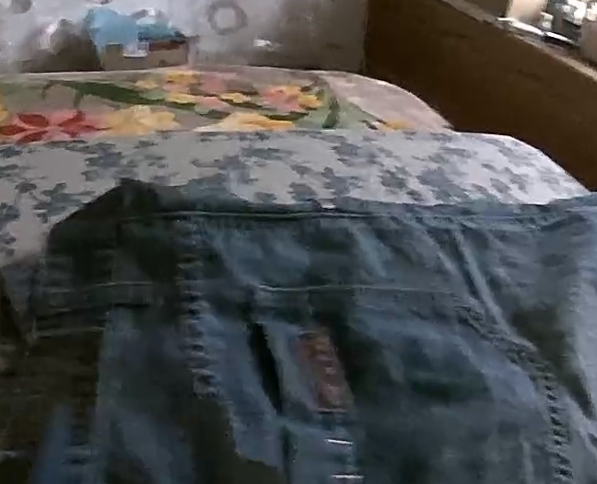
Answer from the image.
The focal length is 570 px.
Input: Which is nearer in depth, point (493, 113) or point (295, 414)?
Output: Point (295, 414)
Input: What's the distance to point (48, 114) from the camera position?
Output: 1106 millimetres
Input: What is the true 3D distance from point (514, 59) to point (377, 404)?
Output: 1782 millimetres
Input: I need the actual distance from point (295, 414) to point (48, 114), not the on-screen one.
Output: 1066 millimetres
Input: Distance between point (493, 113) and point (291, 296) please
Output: 1766 millimetres
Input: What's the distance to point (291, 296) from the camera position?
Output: 308 millimetres
